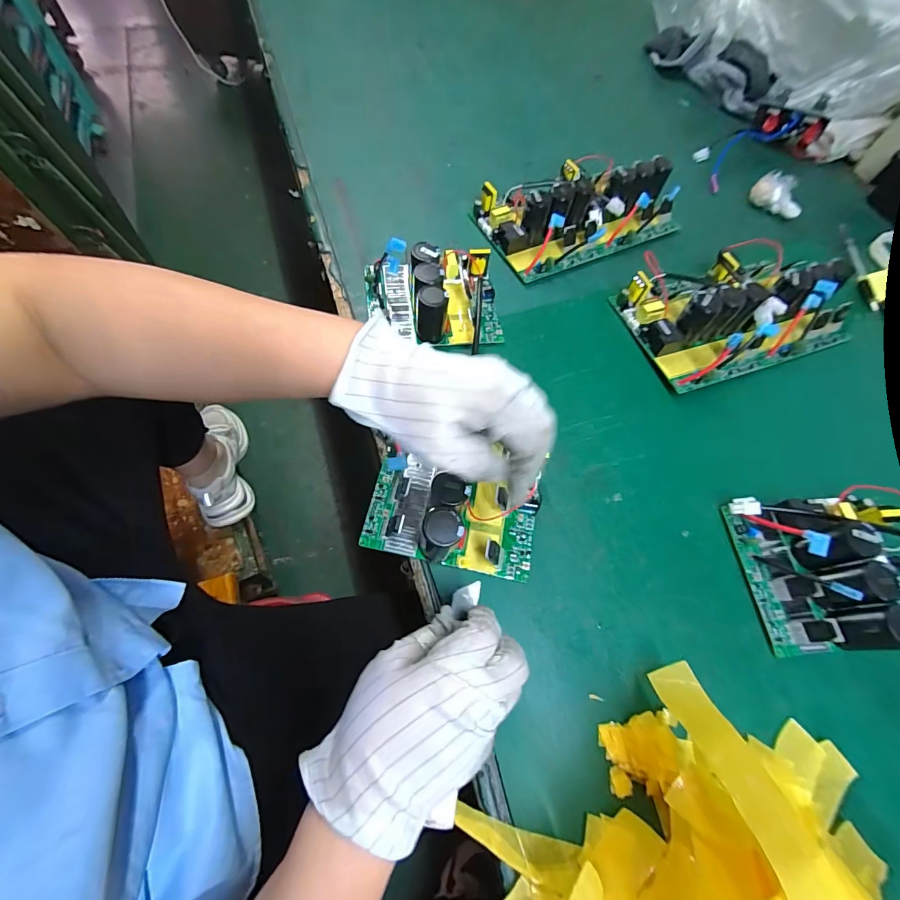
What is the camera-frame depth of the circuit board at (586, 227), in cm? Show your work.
Opposite edges: (475, 223), (672, 167)
True span across the view ≈ 24.9 cm
Span in the image = √((672 - 475)² + (223 - 167)²) = 205 px
Focal length ≈ 420 px
Distance = focal length × true span / span in the image = 420 × 24.9 / 205 = 51.0 cm
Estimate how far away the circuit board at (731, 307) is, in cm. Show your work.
Opposite edges: (612, 304), (851, 279)
True span across the view ≈ 26.0 cm
Span in the image = √((851 - 612)² + (304 - 279)²) = 240 px
Distance = focal length × true span / span in the image = 420 × 26.0 / 240 = 45.5 cm
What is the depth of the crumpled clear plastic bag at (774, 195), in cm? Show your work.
Opposite edges: (748, 201), (796, 201)
True span across the view ≈ 6.5 cm
Span in the image = 796 - 748 = 48 px
Distance = focal length × true span / span in the image = 420 × 6.5 / 48 = 56.9 cm
